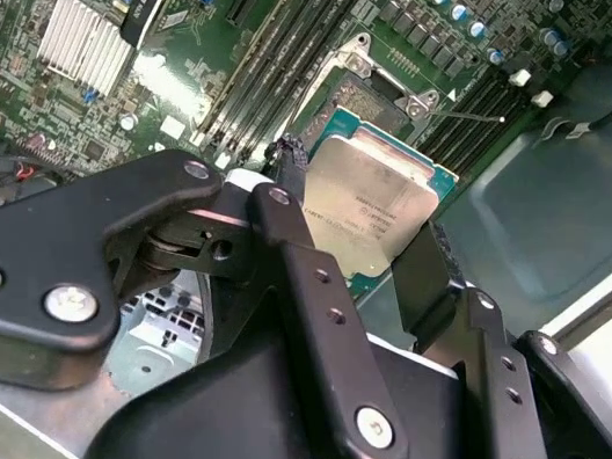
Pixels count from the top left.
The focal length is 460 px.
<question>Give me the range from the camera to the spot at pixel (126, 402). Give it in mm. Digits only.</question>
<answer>62</answer>
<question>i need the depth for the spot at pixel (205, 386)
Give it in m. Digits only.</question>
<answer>0.065</answer>
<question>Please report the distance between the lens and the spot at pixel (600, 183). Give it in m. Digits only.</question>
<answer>0.220</answer>
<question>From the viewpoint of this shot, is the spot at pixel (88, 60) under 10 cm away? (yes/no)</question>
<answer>No.</answer>
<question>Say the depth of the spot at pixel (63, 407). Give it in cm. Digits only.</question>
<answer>6.2</answer>
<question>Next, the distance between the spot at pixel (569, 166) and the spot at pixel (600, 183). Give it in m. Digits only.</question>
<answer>0.032</answer>
